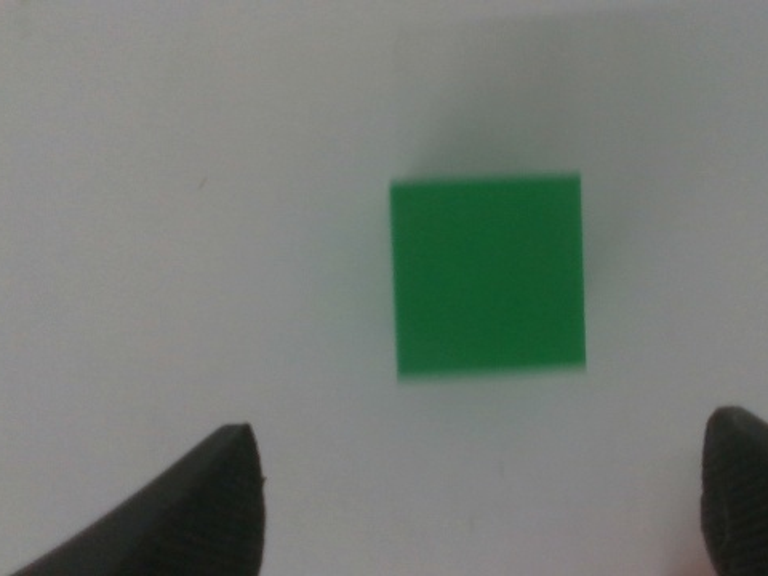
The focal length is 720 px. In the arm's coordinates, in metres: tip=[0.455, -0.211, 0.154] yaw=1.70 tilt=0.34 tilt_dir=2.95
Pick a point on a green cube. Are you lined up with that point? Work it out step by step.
Green cube: at (485, 232)
Where the gripper would land: (442, 369)
Error right in the image ≈ 0.009 m
Error up in the image ≈ 0.042 m
Image right, in the arm's axes = (cos(yaw), sin(yaw)) = (cos(1.70), sin(1.70)) = (-0.129, 0.992)
Image up, in the arm's axes = (-sin(yaw), cos(yaw)) = (-0.992, -0.129)
Move = error right × image right + error up × image up = 0.009 × (-0.129, 0.992) + 0.042 × (-0.992, -0.129) = (-0.043, 0.004) m
Target = tip + move = (0.455, -0.211) + (-0.043, 0.004) = (0.412, -0.207) m
Length of the move = √((-0.043)² + 0.004²) = 0.043 m
Lined up (within 0.02 m)? 0.043 ≥ 0.02, so no
